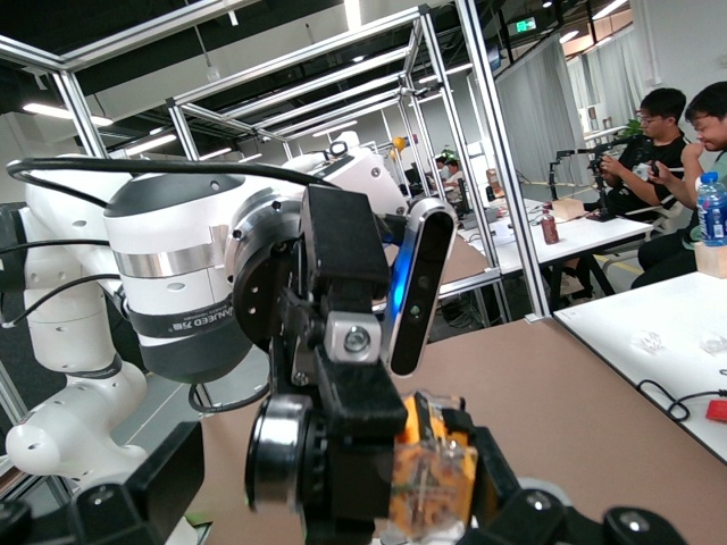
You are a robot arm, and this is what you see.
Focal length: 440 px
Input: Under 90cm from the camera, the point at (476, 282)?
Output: No.
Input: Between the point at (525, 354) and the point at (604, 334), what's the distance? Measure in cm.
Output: 21.4cm.
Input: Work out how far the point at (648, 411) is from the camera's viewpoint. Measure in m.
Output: 0.838m.
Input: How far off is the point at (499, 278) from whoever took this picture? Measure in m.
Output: 2.047m.
